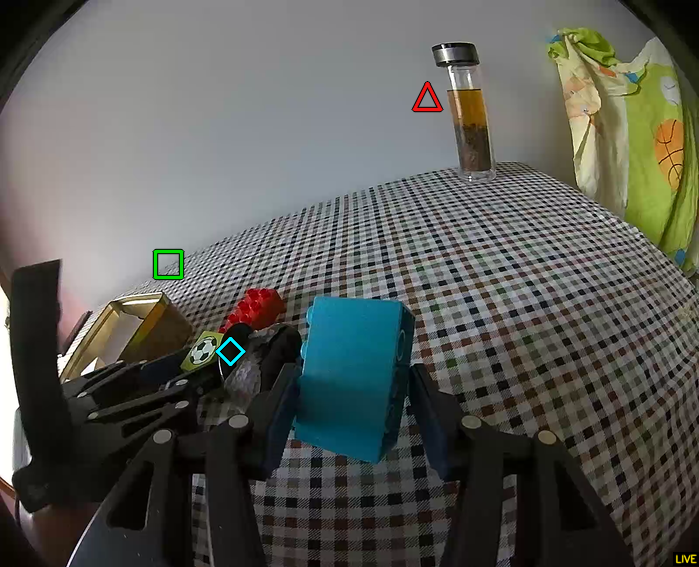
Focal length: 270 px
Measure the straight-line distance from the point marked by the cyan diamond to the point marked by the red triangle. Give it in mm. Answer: Straight line: 428 mm.
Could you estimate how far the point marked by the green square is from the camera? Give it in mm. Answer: Roughly 452 mm from the viewpoint.
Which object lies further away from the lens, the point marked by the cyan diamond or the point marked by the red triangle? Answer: It would be the point marked by the red triangle.
